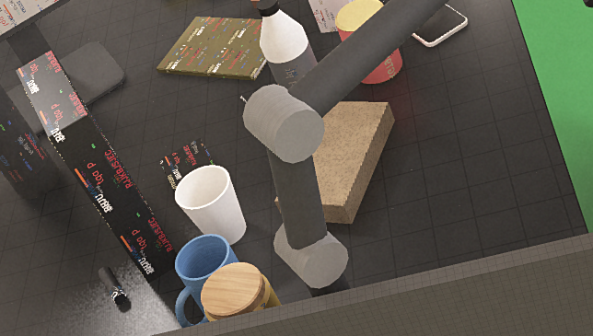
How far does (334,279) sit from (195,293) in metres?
0.209

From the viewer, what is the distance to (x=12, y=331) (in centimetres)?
136.0

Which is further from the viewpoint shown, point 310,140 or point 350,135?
point 350,135

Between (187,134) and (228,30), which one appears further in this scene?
(228,30)

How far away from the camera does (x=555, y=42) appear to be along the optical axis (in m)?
2.785

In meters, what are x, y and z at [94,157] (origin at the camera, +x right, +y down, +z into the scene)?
(-0.244, -0.012, 1.195)

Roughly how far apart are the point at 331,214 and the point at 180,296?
23.4 cm

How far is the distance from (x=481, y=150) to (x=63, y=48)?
889mm

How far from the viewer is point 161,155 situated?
60.01 inches

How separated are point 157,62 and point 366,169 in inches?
21.31

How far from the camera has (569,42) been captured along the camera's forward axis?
2767 millimetres

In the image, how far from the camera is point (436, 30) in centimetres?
150.1

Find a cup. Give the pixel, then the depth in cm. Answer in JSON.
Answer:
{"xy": [218, 211], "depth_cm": 128.4}

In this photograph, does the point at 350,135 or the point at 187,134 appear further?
the point at 187,134

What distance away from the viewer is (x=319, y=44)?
5.213 feet

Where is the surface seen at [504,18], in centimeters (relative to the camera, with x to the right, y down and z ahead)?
(31.0, -22.3, 148.1)

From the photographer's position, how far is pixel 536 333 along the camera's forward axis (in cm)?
107.7

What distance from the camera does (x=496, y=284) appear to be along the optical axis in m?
1.019
